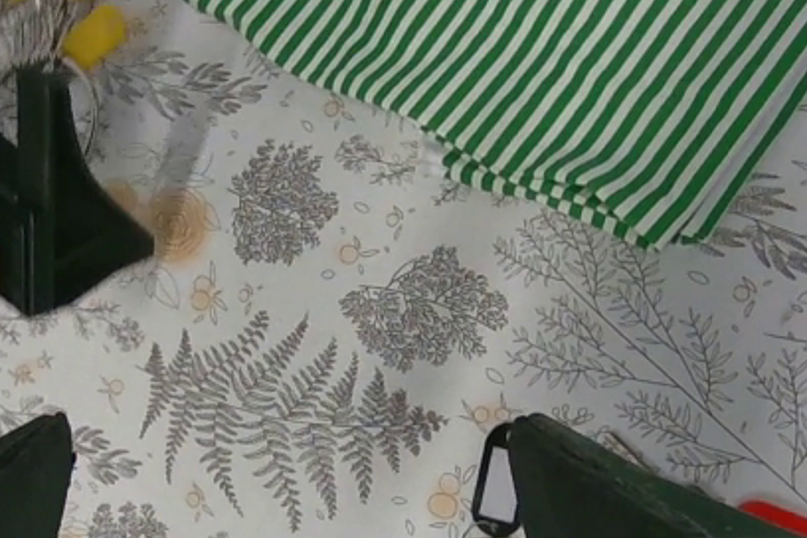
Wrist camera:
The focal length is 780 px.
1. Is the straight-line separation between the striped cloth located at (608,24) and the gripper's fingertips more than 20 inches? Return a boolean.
False
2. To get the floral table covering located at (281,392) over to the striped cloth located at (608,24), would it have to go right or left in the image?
right
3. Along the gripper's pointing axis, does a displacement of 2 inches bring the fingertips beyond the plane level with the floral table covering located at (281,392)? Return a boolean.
False
